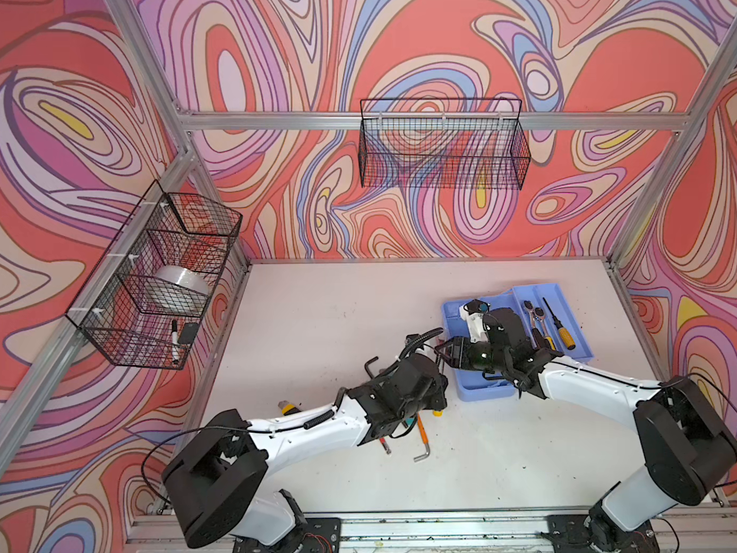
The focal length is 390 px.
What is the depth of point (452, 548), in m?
0.74
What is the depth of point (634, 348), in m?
1.04
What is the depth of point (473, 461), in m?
0.85
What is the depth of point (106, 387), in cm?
71.3
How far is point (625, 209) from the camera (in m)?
1.16
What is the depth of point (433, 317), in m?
1.10
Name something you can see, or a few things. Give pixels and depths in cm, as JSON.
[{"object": "silver tape roll", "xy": [181, 274], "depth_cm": 75.4}]
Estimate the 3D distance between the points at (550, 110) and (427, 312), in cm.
59.5
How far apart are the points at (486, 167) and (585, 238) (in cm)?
42.9
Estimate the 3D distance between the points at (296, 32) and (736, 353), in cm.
113.0
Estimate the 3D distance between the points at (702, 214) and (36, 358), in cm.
129.1
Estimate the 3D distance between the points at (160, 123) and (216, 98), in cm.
13.6
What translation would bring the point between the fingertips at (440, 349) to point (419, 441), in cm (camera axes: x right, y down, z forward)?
-4.8, 20.5, -1.1
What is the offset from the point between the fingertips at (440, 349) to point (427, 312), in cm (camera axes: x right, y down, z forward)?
-2.3, -7.8, 22.0
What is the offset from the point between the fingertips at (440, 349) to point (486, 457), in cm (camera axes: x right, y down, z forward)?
9.7, 23.2, -2.9
